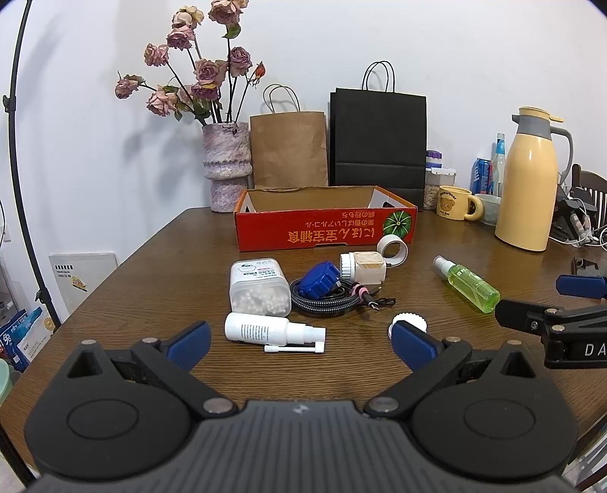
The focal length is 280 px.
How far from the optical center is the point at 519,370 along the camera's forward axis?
0.07 metres

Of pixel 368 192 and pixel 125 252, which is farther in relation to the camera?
pixel 125 252

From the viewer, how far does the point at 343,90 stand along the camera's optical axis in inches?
24.93

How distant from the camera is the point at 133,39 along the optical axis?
60.2cm

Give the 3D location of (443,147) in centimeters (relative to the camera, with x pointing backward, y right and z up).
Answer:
(-79.1, 45.8, 34.1)

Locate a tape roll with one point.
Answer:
(393, 250)

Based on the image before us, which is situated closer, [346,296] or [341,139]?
[346,296]

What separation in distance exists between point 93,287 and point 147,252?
73.3cm

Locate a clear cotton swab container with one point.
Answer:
[260, 288]

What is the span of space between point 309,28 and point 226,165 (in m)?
0.49

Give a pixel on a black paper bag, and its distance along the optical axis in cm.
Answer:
[378, 138], 67.7 cm

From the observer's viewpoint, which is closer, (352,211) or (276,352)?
(276,352)

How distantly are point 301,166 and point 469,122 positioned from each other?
1.947 feet

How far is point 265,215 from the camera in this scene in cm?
46.3

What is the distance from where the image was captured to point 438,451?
40 millimetres

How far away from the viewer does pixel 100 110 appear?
691mm

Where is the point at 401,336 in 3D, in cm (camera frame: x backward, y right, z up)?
(-12.0, 4.5, -3.8)

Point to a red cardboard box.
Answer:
(323, 233)

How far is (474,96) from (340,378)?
968 mm

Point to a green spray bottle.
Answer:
(470, 286)

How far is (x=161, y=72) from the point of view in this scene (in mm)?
666

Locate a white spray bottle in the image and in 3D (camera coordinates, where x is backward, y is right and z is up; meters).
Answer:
(269, 330), at (-0.256, -0.030, -0.072)

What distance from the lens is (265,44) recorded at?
2.153 feet
